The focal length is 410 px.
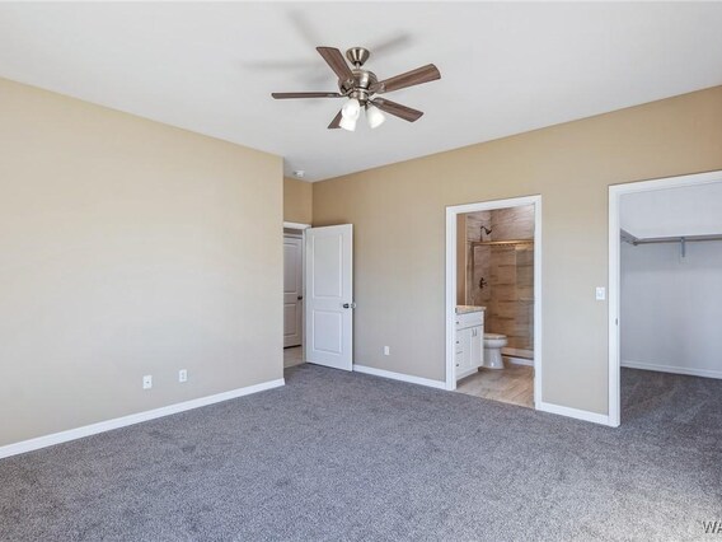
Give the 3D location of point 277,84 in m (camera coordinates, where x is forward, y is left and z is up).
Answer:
(3.01, 0.61, 1.38)

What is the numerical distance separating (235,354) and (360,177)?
276 cm

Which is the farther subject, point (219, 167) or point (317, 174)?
point (317, 174)

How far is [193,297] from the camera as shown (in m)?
4.01

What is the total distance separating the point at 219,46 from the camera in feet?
8.29

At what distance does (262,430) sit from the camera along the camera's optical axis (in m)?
3.38

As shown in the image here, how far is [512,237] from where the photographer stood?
6.39 metres

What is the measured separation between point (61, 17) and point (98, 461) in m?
2.81

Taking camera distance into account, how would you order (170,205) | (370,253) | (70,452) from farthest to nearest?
(370,253)
(170,205)
(70,452)

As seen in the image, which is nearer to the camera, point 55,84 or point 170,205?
point 55,84

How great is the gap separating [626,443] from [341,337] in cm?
339

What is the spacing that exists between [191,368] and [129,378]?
559mm

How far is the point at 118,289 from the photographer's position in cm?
349

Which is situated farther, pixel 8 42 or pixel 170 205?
pixel 170 205

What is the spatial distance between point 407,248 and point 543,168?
1.76 meters

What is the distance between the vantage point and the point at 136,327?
360cm

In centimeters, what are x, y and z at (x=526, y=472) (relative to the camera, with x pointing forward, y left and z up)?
(265, -109, -132)

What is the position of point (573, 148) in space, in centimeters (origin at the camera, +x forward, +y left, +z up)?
(369, -195, 112)

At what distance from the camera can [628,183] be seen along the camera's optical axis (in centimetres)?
338

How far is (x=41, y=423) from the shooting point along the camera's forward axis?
3100mm

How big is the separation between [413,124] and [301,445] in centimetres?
293

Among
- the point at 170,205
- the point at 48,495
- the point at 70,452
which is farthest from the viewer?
the point at 170,205

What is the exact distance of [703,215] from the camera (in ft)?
16.0
